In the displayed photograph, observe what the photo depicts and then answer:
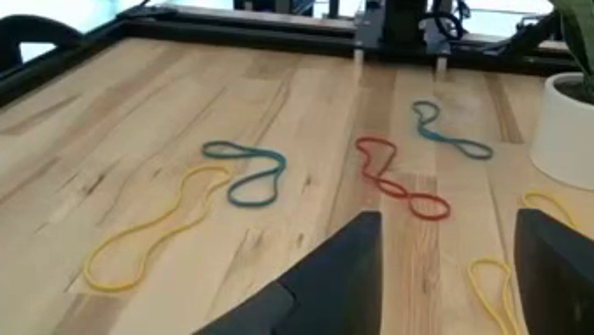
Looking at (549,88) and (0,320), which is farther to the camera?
(549,88)

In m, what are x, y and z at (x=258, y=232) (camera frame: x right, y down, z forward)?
(-0.024, 0.043, 0.399)

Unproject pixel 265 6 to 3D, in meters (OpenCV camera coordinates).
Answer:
(-0.139, -0.765, 2.724)

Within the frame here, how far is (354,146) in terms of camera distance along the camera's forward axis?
1.681 ft

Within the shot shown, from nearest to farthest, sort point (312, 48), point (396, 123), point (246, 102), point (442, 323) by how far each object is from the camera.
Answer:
point (442, 323) < point (396, 123) < point (246, 102) < point (312, 48)

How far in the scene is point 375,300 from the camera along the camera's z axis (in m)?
0.091

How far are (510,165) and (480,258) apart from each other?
14.7cm

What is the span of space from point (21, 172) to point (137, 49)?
31.1 centimetres

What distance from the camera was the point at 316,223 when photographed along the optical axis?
0.407 meters

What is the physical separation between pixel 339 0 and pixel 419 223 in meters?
2.762

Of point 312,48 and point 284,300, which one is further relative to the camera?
point 312,48

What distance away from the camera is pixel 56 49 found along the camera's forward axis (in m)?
0.685

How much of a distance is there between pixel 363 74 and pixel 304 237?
0.336m

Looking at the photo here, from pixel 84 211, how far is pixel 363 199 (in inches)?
7.65

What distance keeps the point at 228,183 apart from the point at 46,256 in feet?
0.431

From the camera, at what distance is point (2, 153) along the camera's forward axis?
49.8 centimetres

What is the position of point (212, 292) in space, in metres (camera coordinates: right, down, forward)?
(-0.046, 0.072, 0.349)

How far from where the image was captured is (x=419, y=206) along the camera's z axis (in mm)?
426

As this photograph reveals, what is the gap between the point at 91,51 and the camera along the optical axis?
721 millimetres

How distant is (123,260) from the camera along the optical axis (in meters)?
0.376

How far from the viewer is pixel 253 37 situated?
761mm

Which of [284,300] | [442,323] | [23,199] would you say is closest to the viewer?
[284,300]

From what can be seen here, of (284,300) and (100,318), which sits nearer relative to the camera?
(284,300)
